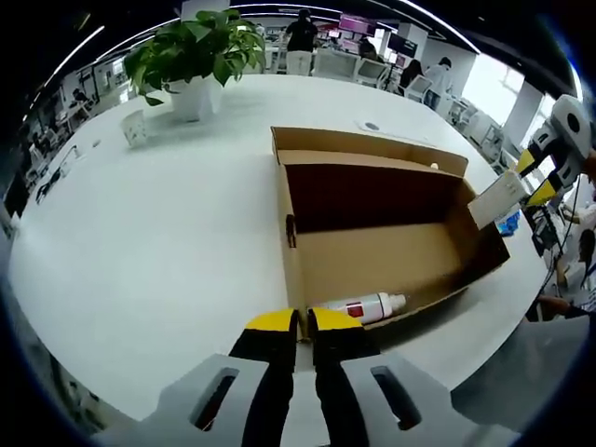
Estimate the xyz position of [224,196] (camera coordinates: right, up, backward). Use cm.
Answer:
(-11.5, 3.5, -26.8)

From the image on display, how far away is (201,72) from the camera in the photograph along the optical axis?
0.954 feet

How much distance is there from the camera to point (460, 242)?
25.1 cm

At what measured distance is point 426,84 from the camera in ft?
6.633

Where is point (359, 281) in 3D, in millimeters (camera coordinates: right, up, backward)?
(64, -70, -215)

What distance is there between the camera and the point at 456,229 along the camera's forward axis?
0.260 m

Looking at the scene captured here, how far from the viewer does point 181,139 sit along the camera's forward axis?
35.5 centimetres

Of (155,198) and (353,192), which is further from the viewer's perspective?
(155,198)

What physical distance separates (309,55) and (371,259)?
2.738m

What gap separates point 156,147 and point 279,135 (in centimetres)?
29.9

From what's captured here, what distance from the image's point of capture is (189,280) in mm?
190

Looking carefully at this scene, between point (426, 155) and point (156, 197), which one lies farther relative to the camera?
point (426, 155)

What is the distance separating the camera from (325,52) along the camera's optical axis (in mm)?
1482

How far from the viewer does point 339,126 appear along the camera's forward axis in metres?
0.448

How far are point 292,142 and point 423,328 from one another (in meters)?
0.342

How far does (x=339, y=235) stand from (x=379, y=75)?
282.1 cm

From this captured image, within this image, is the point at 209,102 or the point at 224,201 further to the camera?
the point at 209,102

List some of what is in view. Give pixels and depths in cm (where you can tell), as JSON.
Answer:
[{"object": "open cardboard shoe box", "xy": [372, 251], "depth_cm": 24.1}, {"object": "white bottle", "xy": [365, 307], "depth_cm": 16.9}, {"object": "white carton", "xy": [497, 197]}, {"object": "small white cup", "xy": [137, 128]}]
